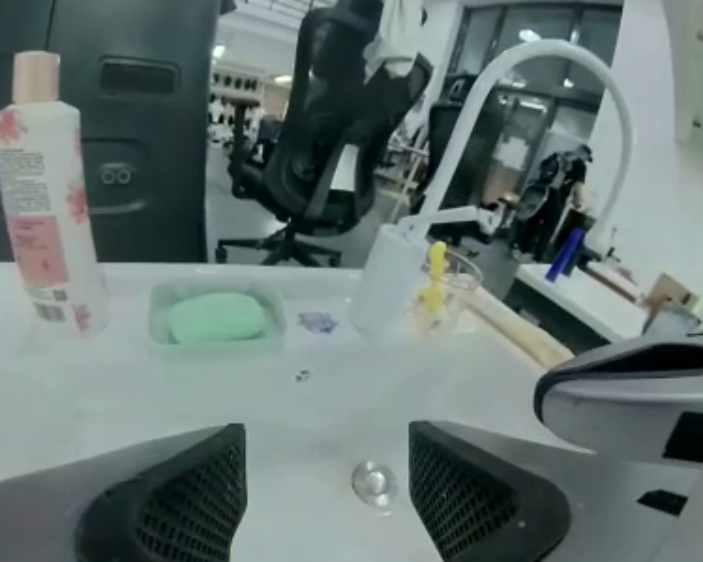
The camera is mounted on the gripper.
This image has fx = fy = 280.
Where along the depth axis is the spot at (x=255, y=79), counting from the camera? Report lengths in cm. Roughly is fine. Return JSON.

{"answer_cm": 437}

Give the 3D distance separating the spot at (x=272, y=184) and the spot at (x=345, y=141). Report lengths in cm. Roughly is fine. Return JSON.

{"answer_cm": 28}

Let me know how far beyond the spot at (x=347, y=536) the spot at (x=345, y=141) sits along the viewing direction. Report lengths in cm. Roughly is fine. Return JSON.

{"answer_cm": 71}

The spot at (x=272, y=184) further away than the spot at (x=237, y=51)? Return JSON.

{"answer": false}

For this image, determine the depth of the spot at (x=269, y=265). Report lengths in cm. Roughly is fine. Return JSON.

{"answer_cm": 117}

Depth estimate for the spot at (x=287, y=463), please. Report lengths in cm. Roughly is fine. Return JSON.

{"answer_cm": 20}

Quick check: how far is the spot at (x=287, y=463) from the spot at (x=237, y=51)? Report lengths in cm. Roughly is fine. Return JSON.

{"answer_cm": 603}

